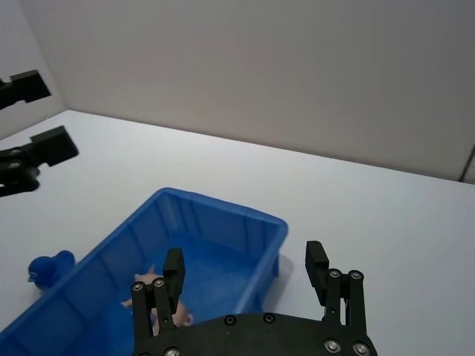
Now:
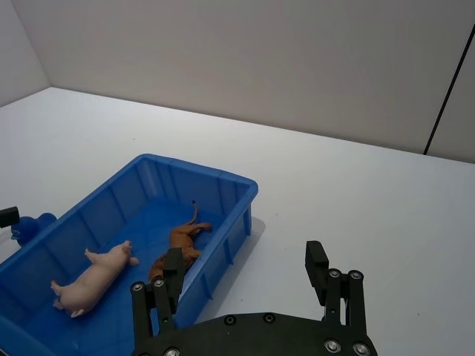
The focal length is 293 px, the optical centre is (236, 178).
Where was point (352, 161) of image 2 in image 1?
[381, 189]
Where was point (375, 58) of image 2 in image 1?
[405, 83]
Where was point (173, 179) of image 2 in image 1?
[195, 214]
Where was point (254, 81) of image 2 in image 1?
[275, 106]
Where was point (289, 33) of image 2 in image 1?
[312, 57]
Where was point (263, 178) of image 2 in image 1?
[287, 209]
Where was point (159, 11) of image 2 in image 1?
[177, 36]
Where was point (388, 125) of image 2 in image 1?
[419, 151]
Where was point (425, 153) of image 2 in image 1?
[461, 180]
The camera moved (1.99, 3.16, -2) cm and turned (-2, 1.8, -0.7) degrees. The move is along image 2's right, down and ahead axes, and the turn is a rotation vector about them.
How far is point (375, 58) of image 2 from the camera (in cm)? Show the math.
Same point in image 1: (405, 83)
Lens distortion: small
With the camera's turn undone = (405, 83) rotated by (2, -1.8, 0.7) degrees = (396, 75)
Disparity in x = 396 − 375 = 21 px
Pixels from centre = 396 − 236 = 160 px
Depth = (focal length × move right − pixels from centre × move ahead) / disparity = (293 × 1.99 − 160 × (-2)) / 21 = (583.07 − (-320)) / 21 = 903.07 / 21 = 43.0 cm
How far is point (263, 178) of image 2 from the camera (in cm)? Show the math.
Same point in image 1: (287, 209)
Lens distortion: small
With the camera's turn undone = (287, 209) rotated by (2, -1.8, 0.7) degrees = (277, 199)
Disparity in y = 199 − 178 = 21 px
Pixels from centre = 199 − 178 = 21 px
Depth = (focal length × move down − pixels from centre × move ahead) / disparity = (293 × 3.16 − 21 × (-2)) / 21 = (925.88 − (-42)) / 21 = 967.88 / 21 = 46.1 cm
